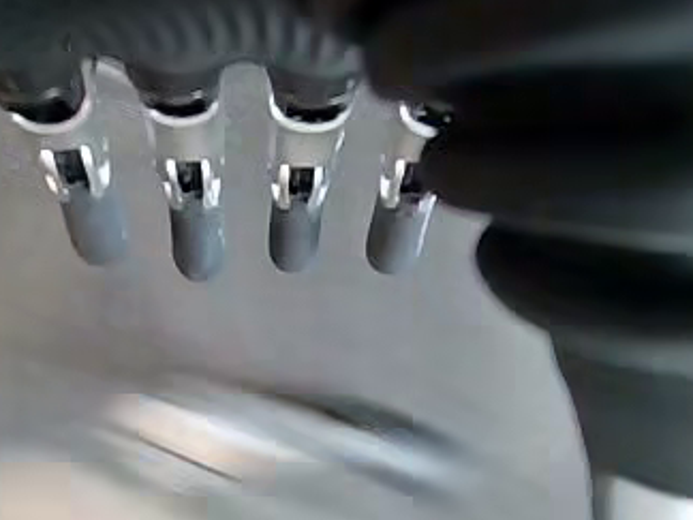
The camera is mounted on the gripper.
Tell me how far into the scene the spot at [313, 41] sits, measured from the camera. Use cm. The depth is 7.6 centimetres.
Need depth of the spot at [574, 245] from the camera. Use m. The spot at [574, 245] sits about 0.072 metres away.
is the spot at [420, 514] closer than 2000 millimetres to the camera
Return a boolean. true
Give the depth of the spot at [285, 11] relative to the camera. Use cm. It's 7.3 centimetres away.
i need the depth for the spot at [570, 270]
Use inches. 2.9 inches from the camera.
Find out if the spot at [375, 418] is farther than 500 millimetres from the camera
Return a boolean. true
